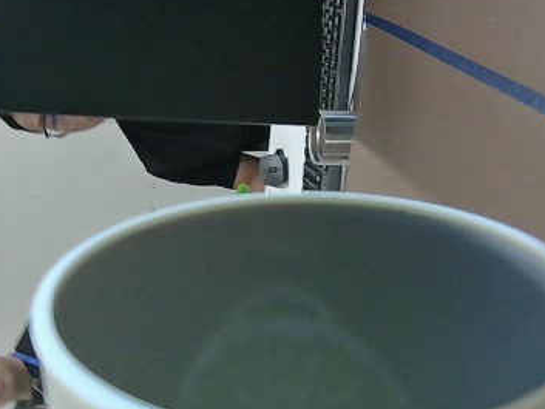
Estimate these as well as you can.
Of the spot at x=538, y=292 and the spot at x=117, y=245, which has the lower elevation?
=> spot at x=538, y=292
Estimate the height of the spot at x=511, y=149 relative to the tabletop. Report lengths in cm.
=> 0
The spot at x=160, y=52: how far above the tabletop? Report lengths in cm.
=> 19
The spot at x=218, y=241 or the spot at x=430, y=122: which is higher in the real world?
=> spot at x=218, y=241
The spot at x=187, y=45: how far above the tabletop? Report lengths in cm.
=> 17
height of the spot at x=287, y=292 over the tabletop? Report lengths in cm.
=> 21
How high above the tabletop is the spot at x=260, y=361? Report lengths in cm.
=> 22
